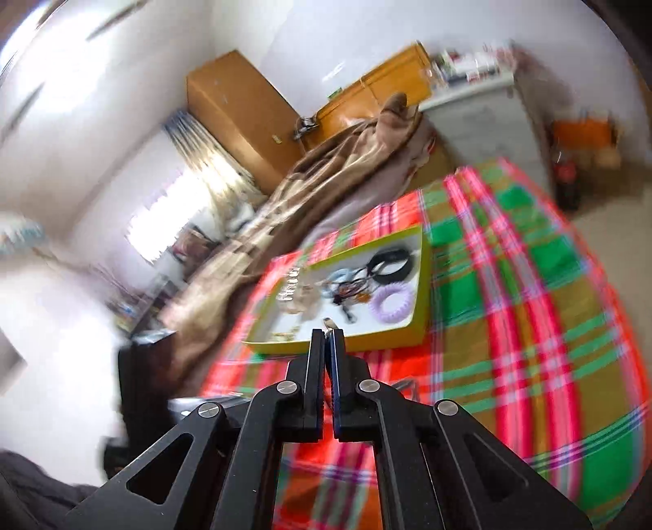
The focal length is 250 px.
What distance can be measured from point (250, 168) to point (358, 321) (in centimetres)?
252.4

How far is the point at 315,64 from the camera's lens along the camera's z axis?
1380mm

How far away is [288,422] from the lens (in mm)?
67

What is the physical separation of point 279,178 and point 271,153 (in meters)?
0.24

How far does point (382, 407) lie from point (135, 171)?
10.271 ft

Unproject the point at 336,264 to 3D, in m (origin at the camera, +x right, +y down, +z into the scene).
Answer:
(0.019, -0.014, 0.386)

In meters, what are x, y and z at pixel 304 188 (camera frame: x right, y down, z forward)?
(-0.099, -0.420, 1.193)

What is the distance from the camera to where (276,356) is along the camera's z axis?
0.34m

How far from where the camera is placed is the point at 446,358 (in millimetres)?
184

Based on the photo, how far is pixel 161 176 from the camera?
220.6 cm

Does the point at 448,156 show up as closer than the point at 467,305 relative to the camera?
No

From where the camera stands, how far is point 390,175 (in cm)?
74.2

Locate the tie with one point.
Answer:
[330,324]

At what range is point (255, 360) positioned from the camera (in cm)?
37.2

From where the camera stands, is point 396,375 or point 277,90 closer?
point 396,375

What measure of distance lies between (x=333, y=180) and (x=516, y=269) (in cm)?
69.8

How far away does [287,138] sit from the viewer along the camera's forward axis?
199.7cm

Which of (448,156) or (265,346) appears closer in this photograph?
(265,346)
